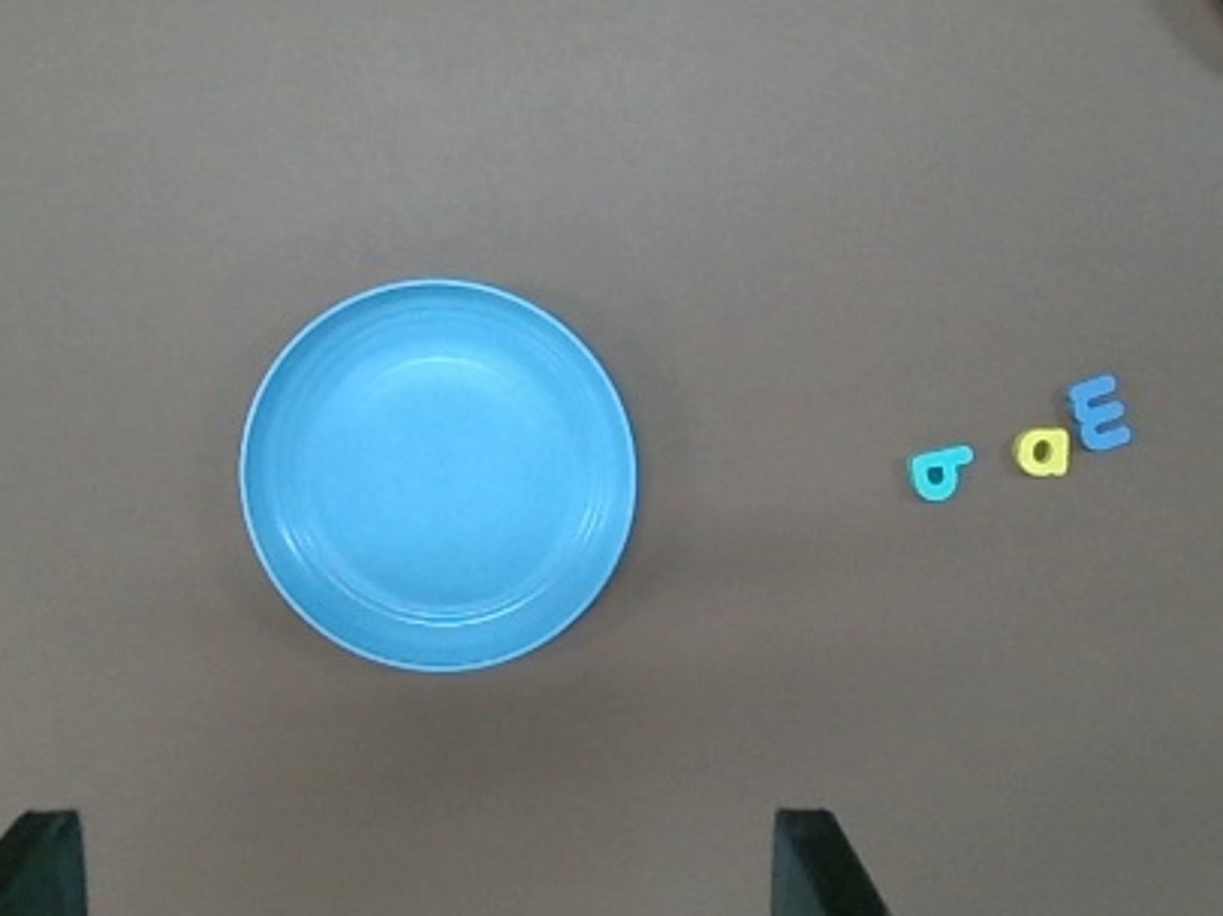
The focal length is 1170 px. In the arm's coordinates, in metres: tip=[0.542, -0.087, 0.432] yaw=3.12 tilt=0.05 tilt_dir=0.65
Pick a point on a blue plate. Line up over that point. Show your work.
Blue plate: pixel (441, 459)
Spot straight below the gripper: (519, 417)
Offset right in the image ≈ -0.041 m
Offset up in the image ≈ -0.021 m
Image right, in the arm's axes = (cos(yaw), sin(yaw)) = (cos(3.12), sin(3.12)) = (-1.000, 0.022)
Image up, in the arm's axes = (-sin(yaw), cos(yaw)) = (-0.022, -1.000)
Move = offset right · image right + offset up · image up = -0.041 · (-1.000, 0.022) + (-0.021) · (-0.022, -1.000) = (0.041, 0.020) m
New position = tip + move = (0.542, -0.087) + (0.041, 0.020) = (0.583, -0.067) m
Length of the move = √(0.041² + 0.020²) = 0.046 m
Lined up before moving (within 0.02 m)? 0.046 ≥ 0.02, so no
